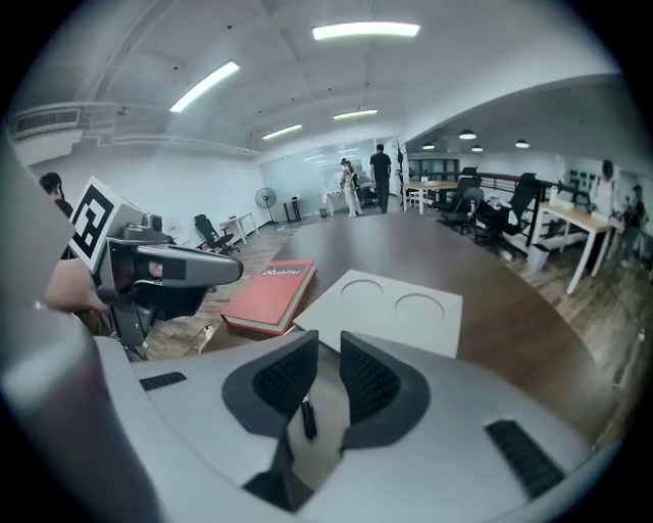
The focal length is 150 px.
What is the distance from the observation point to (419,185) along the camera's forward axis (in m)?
2.607

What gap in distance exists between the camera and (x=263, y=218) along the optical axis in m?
5.608

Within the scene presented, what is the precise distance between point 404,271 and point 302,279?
0.274m

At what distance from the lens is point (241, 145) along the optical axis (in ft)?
13.674

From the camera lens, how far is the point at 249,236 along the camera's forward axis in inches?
190.46

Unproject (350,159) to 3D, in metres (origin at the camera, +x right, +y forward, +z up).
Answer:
(0.710, 4.631, 3.332)

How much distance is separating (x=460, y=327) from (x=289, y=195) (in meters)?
6.040

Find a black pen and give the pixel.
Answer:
(306, 418)

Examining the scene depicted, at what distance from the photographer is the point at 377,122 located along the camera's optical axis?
3.844 m

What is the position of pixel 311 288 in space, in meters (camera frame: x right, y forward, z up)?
(-0.048, 0.410, -0.080)

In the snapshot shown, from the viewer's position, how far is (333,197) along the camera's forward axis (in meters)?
4.976

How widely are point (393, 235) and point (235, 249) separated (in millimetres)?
4132

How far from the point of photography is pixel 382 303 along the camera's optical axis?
0.244 m

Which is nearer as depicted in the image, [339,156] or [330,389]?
[330,389]

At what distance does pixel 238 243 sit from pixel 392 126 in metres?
6.167

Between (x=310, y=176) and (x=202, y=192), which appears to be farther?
(x=310, y=176)

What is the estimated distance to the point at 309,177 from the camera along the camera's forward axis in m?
5.056
